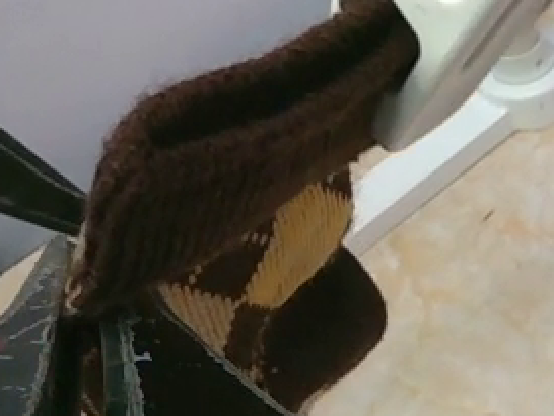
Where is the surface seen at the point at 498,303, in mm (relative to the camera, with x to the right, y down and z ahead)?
(109, 47, 479)

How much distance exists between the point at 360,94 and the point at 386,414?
0.346m

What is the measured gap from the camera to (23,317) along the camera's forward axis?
0.334 feet

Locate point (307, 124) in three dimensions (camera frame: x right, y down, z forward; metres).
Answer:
(0.004, -0.013, 0.137)

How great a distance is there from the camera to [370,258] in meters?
0.529

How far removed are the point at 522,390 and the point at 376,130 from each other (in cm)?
32.0

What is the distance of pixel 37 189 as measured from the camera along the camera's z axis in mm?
162

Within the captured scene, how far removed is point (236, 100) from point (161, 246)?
2.4cm

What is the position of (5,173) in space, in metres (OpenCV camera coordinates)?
(-0.051, -0.006, 0.158)

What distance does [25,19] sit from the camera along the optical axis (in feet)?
1.995

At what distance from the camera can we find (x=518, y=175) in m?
0.520

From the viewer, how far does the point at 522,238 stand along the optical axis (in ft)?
1.629

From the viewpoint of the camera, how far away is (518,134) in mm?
537

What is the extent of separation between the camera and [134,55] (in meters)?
0.662

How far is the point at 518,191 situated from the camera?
1.688ft
